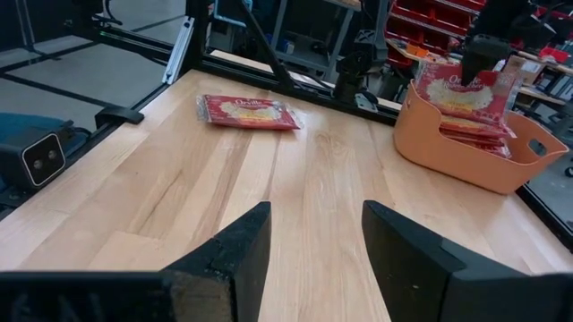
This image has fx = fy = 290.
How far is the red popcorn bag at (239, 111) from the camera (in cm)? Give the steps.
True size: about 17.8 cm
Endpoints: (198, 108), (296, 117)
Size in pixels = sqrt((296 - 198)^2 + (117 - 108)^2) = 98 px
Depth = focal length * true size / size in pixels = 290 * 17.8 / 98 = 52.7 cm
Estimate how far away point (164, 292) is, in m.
0.035
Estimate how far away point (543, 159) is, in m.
0.483
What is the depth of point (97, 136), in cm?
37.5
